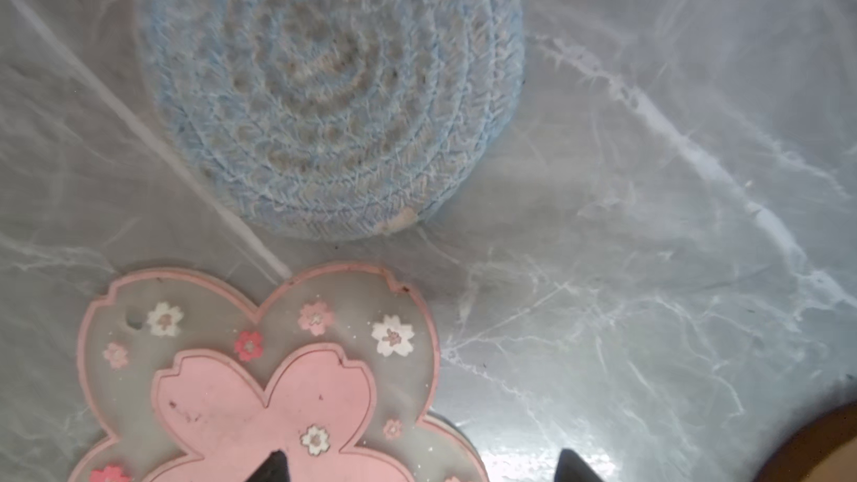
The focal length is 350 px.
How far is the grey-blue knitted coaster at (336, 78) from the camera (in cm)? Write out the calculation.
Actual span ≈ 10.4 cm
Edge pixels: (155, 100), (516, 100)
Span in pixels = 516 − 155 = 361 px
Distance from the camera = focal length × actual span / span in pixels = 350 × 10.4 / 361 = 10.1 cm
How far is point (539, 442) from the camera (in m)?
0.131
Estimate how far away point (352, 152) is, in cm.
10.5
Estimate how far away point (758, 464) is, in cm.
13.6
